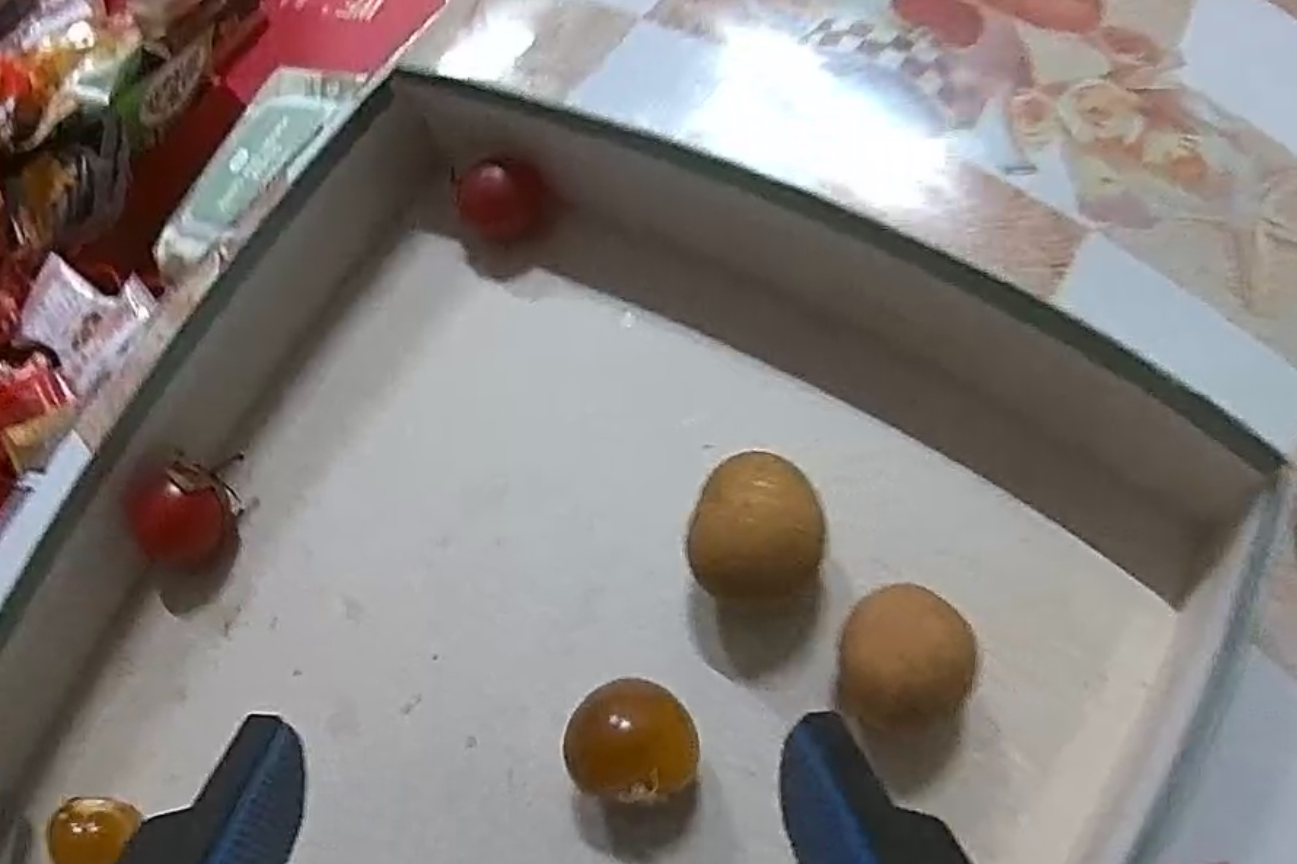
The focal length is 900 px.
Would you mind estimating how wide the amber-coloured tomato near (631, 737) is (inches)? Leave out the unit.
1
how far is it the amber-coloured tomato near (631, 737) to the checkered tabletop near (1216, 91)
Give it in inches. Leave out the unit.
9
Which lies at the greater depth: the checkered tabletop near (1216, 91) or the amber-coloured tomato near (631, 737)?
checkered tabletop
